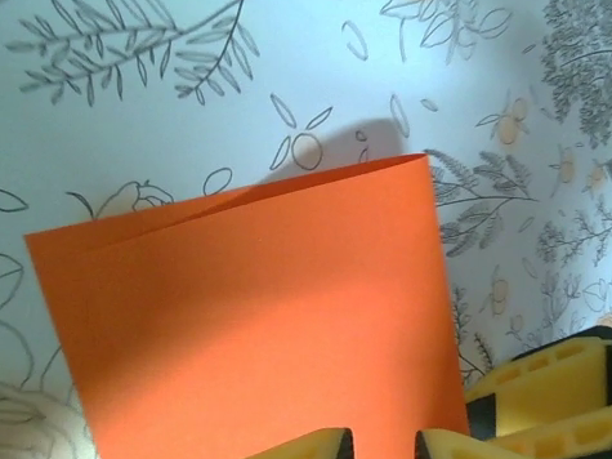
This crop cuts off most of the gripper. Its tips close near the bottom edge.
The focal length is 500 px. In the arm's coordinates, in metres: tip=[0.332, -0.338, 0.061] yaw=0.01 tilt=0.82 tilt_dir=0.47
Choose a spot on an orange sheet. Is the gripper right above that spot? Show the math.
Orange sheet: pixel (232, 324)
Going straight down, the gripper lands at: (268, 394)
Offset right in the picture ≈ -0.008 m
Offset up in the picture ≈ 0.019 m
Picture right, in the arm's axes = (cos(yaw), sin(yaw)) = (cos(0.01), sin(0.01)) = (1.000, 0.010)
Picture up, in the arm's axes = (-sin(yaw), cos(yaw)) = (-0.010, 1.000)
Move = offset right · picture right + offset up · picture up = -0.008 · (1.000, 0.010) + 0.019 · (-0.010, 1.000) = (-0.008, 0.019) m
Goal = tip + move = (0.332, -0.338) + (-0.008, 0.019) = (0.324, -0.319) m
Distance to move = √((-0.008)² + 0.019²) = 0.021 m
Lined up (within 0.02 m)? 0.021 ≥ 0.02, so no
